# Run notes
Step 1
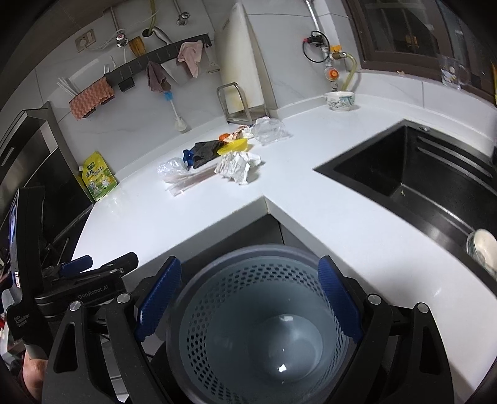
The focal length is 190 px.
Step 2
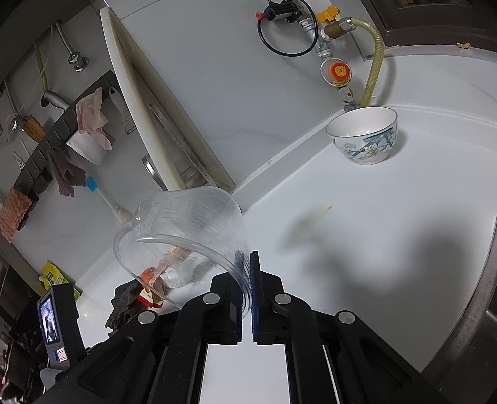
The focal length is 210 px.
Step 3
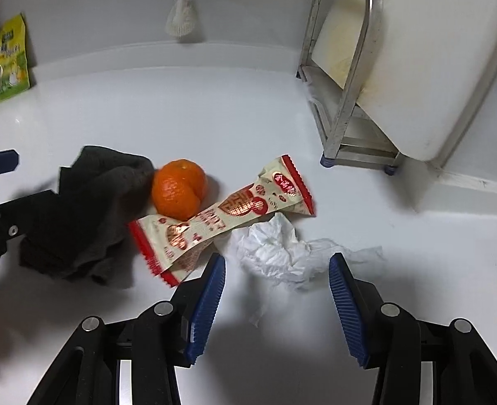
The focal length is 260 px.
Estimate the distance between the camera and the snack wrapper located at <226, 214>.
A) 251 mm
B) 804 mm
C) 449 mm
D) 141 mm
D
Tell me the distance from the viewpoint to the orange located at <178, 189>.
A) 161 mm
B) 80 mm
A
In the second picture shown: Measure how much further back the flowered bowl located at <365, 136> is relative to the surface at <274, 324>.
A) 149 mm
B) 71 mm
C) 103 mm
A
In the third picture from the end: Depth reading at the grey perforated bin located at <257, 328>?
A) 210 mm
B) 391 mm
B
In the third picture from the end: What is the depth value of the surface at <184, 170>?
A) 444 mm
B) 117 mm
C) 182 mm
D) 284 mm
A
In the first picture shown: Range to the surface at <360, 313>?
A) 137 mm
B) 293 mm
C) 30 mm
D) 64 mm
D
